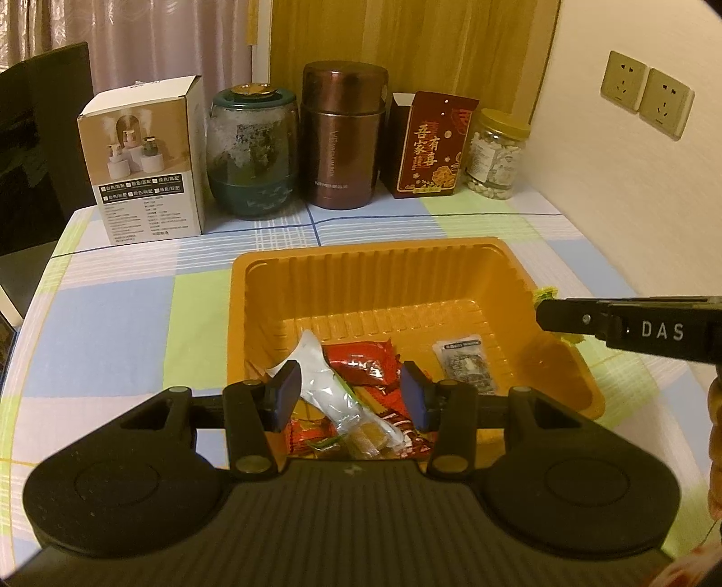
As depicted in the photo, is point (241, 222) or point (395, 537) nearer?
point (395, 537)

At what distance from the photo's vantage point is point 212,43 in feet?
2.87

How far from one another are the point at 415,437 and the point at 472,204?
15.96 inches

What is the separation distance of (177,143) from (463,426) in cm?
36.3

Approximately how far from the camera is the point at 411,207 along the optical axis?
48.3cm

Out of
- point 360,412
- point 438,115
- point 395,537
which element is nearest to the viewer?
point 395,537

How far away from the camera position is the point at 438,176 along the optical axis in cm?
48.4

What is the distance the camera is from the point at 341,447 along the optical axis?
0.21 metres

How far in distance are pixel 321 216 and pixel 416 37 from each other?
31.4cm

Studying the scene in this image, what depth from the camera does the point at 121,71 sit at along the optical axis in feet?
2.69

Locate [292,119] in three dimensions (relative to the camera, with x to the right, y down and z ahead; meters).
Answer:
(-0.072, -0.201, 0.369)

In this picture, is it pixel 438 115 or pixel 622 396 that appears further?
pixel 438 115

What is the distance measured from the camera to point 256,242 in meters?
0.40

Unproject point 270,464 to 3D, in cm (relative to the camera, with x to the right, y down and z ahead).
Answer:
(-1.7, 3.6, 6.1)

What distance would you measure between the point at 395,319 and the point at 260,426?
0.27 m

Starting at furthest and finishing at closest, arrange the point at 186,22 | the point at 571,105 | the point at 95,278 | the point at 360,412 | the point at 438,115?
the point at 186,22 > the point at 571,105 > the point at 438,115 > the point at 95,278 > the point at 360,412

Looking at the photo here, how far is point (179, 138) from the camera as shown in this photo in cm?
29.9

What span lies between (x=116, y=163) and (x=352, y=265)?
11.27 inches

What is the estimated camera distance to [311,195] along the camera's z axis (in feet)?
1.49

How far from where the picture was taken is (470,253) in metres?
0.33

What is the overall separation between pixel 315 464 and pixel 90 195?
0.73 meters

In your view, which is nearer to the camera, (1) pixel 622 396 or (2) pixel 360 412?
(2) pixel 360 412

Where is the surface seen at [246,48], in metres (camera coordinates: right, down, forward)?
(-0.373, -0.830, 0.925)
